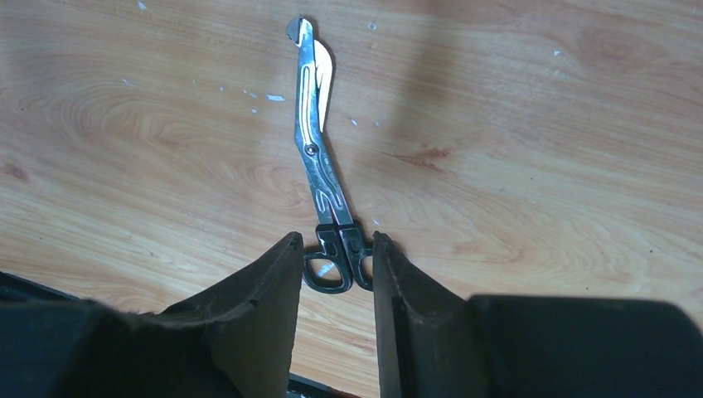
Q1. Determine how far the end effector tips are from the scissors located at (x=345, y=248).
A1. 47 mm in a straight line.

